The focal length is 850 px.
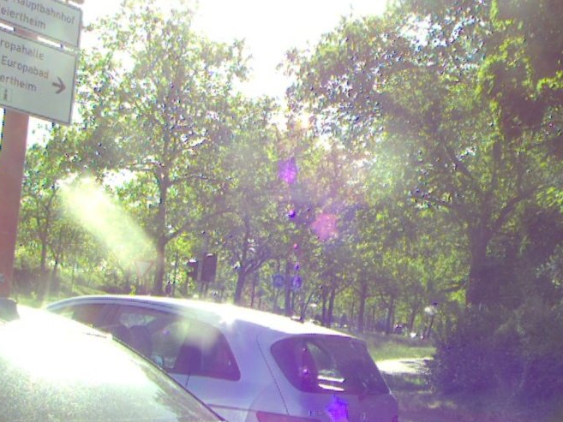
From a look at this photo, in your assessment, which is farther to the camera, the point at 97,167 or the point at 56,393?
the point at 97,167

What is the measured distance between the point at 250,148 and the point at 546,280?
14437 millimetres

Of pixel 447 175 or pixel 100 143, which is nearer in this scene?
pixel 447 175

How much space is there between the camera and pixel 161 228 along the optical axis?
35728mm

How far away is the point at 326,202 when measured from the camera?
3271 cm

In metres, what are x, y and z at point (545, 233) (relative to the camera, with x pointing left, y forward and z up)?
(-4.86, 15.53, -0.41)

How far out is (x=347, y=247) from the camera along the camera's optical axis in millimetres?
31686

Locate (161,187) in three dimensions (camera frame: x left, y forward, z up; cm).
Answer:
(530, 3810, 95)

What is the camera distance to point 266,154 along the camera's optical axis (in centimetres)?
3868

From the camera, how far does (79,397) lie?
116 inches

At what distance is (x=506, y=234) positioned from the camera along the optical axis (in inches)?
1394

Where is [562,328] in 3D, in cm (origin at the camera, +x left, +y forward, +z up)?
(-516, 1526, -207)

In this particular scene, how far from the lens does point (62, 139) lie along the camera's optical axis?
37.4 m

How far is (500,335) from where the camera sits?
16.7 meters

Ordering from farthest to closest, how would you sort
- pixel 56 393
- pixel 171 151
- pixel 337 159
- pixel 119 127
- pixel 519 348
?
pixel 171 151, pixel 119 127, pixel 337 159, pixel 519 348, pixel 56 393

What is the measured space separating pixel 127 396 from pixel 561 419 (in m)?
12.8

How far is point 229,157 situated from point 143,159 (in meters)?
3.50

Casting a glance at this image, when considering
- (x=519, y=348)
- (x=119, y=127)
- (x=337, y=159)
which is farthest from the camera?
(x=119, y=127)

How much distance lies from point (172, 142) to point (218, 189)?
244 inches

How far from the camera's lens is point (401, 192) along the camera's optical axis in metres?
29.7

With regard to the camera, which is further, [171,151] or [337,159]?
[171,151]

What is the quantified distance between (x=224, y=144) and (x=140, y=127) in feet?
11.0

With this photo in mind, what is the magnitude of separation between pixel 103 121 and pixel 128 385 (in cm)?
3295
